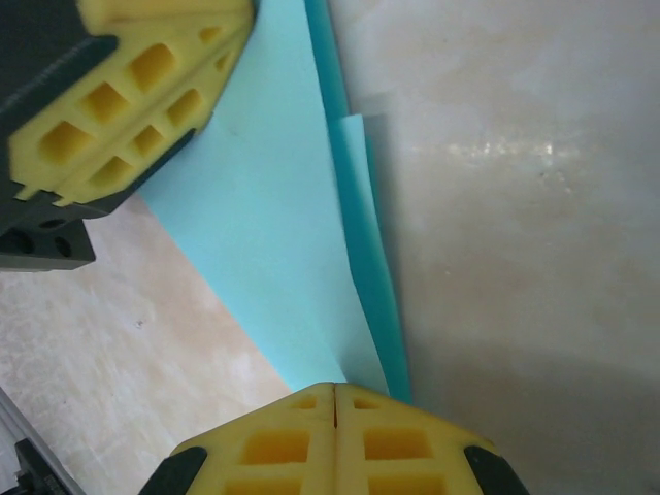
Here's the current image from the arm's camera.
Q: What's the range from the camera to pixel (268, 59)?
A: 0.090 meters
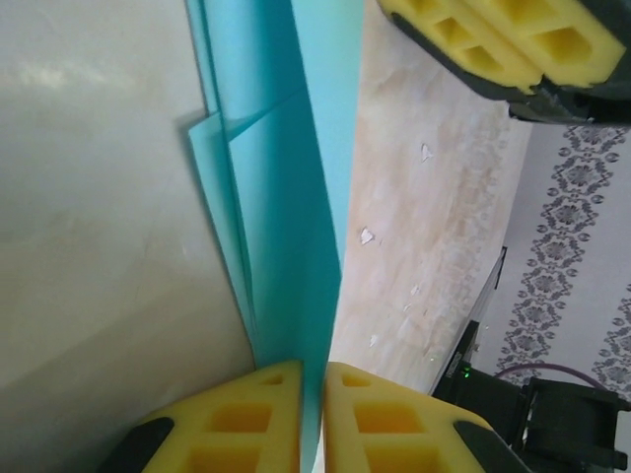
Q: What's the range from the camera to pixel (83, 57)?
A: 0.043 meters
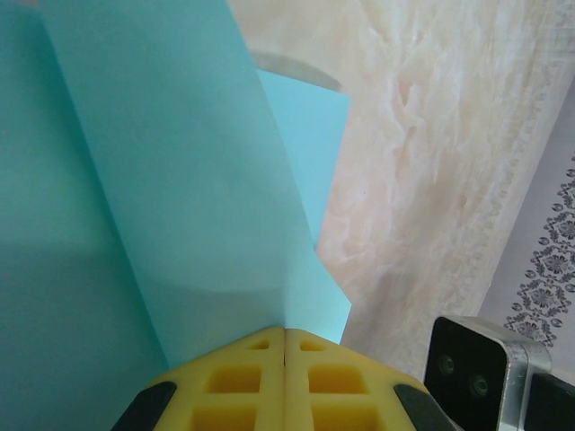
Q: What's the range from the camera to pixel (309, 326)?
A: 0.099 meters
